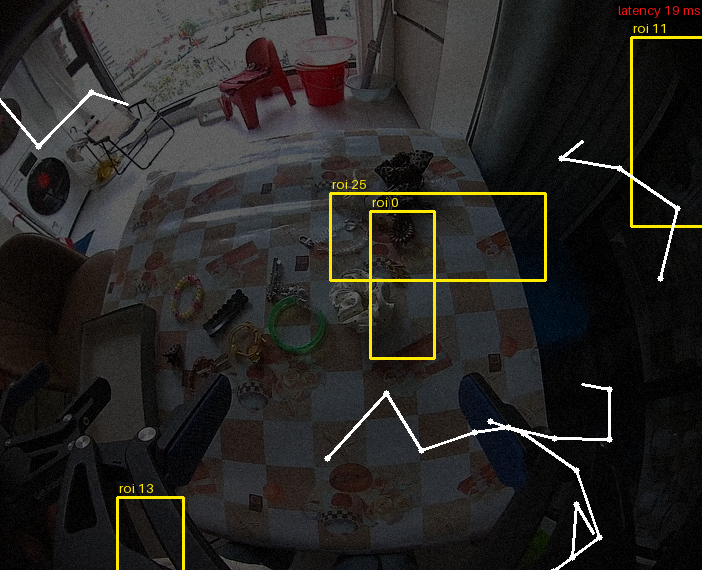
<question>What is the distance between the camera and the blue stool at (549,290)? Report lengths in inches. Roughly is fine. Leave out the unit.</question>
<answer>19</answer>
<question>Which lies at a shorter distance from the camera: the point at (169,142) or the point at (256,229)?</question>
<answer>point at (256,229)</answer>
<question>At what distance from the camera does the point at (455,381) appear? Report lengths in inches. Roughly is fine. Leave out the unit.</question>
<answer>13</answer>
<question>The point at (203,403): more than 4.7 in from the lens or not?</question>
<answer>no</answer>
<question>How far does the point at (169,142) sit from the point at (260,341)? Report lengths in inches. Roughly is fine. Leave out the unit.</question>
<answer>84</answer>
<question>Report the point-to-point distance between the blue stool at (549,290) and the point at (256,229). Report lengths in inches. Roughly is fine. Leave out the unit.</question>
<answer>25</answer>
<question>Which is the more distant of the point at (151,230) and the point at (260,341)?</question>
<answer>point at (151,230)</answer>
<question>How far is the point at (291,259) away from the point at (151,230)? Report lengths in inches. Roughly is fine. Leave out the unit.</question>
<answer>14</answer>
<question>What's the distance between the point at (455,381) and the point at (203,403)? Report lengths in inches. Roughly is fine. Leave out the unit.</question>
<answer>12</answer>
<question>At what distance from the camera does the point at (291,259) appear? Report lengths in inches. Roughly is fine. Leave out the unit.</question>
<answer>16</answer>
